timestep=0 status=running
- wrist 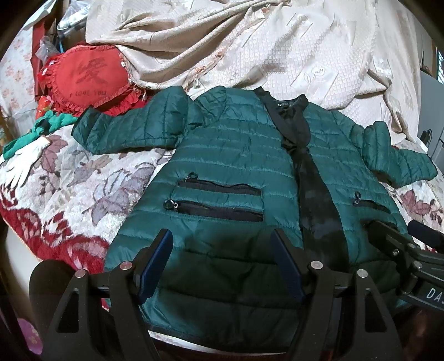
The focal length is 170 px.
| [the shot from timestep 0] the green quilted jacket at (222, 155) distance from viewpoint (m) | 0.270 |
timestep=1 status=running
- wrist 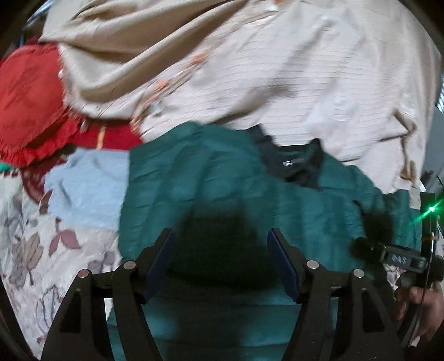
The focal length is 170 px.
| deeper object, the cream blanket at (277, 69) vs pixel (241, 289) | cream blanket at (277, 69) |
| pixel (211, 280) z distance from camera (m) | 0.151 |
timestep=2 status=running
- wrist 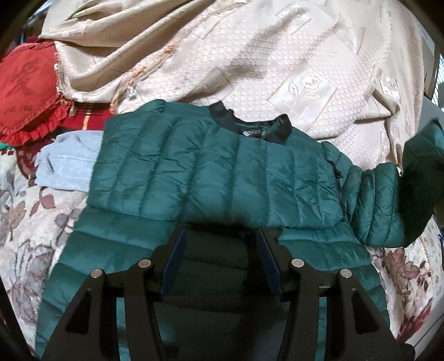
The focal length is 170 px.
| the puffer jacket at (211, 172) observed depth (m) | 0.199 |
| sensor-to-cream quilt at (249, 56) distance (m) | 0.263 |
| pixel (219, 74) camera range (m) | 0.270 |
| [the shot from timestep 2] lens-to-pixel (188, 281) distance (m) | 0.133 |
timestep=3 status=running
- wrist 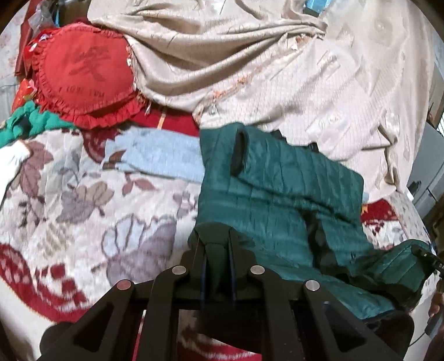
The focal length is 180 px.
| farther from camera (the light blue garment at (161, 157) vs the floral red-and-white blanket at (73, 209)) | light blue garment |
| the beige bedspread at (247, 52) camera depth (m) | 0.403 |
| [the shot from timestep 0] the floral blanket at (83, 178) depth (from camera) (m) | 0.274 |
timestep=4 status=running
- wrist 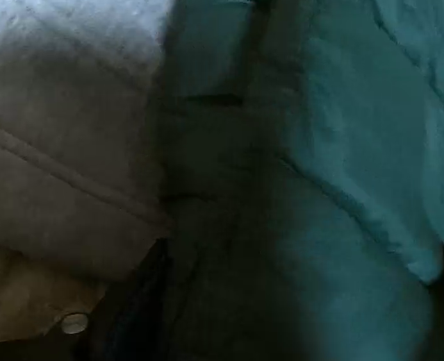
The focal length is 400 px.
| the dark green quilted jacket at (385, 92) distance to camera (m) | 0.077 |
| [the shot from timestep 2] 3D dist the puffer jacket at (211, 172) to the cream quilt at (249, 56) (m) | 0.259 |
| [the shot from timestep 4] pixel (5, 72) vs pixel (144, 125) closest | pixel (5, 72) |
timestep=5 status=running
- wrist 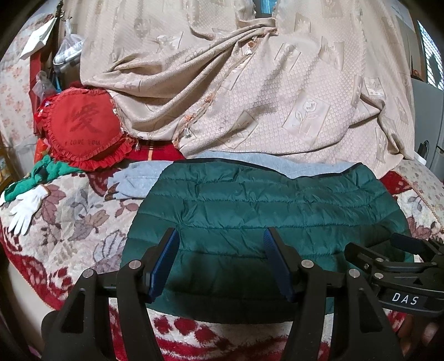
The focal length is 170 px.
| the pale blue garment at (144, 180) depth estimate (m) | 0.408 |
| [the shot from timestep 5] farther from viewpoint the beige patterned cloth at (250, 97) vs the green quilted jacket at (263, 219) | beige patterned cloth |
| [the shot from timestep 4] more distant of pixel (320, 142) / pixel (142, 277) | pixel (142, 277) |
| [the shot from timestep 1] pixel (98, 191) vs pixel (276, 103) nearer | pixel (98, 191) |
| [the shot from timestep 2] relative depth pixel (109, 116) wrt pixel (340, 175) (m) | 0.053 |
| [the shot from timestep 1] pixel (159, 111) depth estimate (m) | 0.269 |
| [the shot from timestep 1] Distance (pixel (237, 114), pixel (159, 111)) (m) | 0.141 |
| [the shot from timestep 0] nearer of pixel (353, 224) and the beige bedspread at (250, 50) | pixel (353, 224) |
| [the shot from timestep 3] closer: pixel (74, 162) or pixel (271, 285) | pixel (271, 285) |
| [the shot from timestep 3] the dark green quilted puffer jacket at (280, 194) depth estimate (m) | 0.342 |
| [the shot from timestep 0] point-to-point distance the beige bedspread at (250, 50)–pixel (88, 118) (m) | 0.495 |
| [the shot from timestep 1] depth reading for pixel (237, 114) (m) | 0.286 |
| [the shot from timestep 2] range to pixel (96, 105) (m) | 0.289 |
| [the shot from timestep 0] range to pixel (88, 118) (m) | 0.334 |
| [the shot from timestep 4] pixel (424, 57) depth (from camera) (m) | 0.080 |
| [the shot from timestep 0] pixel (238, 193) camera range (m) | 0.213 |
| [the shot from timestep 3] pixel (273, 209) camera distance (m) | 0.325 |
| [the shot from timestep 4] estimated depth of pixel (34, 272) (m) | 0.100 |
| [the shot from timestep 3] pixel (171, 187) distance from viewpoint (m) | 0.331 |
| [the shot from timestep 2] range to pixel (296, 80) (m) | 0.310 |
